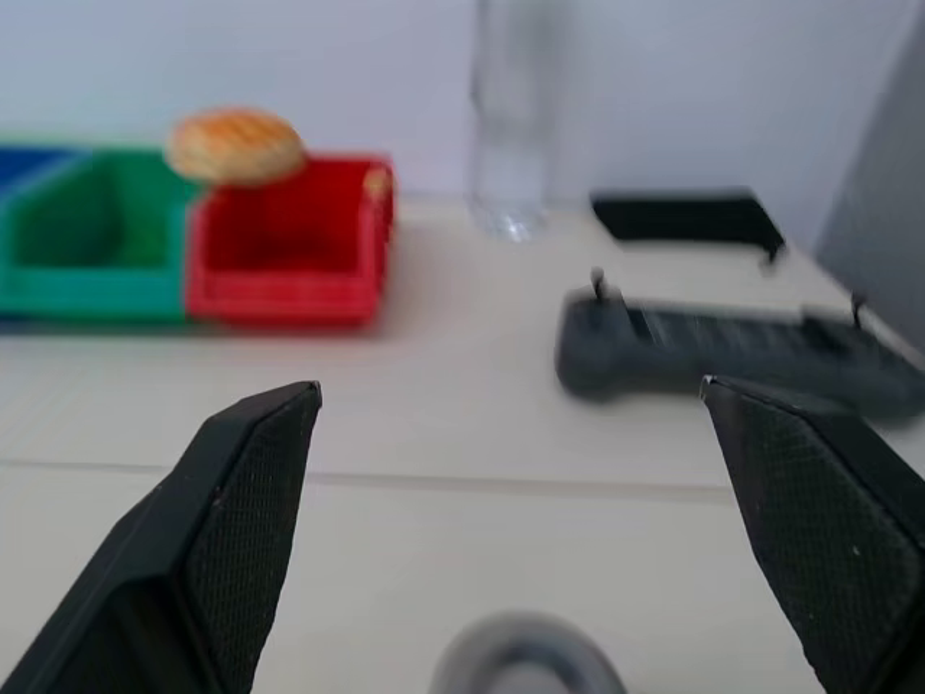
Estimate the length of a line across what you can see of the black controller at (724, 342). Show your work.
Physical size ≈ 21.3 cm
Edge pixels: (560, 333), (895, 353)
Size in pixels = √((895 − 560)² + (353 − 333)²) = 336 px
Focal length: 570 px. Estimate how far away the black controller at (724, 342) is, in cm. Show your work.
Distance = focal length × physical size ÷ size in pixels = 570 × 21.3 ÷ 336 = 36.1 cm
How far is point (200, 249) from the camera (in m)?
0.372
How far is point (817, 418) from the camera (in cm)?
7.6
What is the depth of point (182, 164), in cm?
41.4
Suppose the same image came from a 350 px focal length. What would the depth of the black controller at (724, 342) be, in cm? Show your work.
Distance = focal length × physical size ÷ size in pixels = 350 × 21.3 ÷ 336 = 22.2 cm
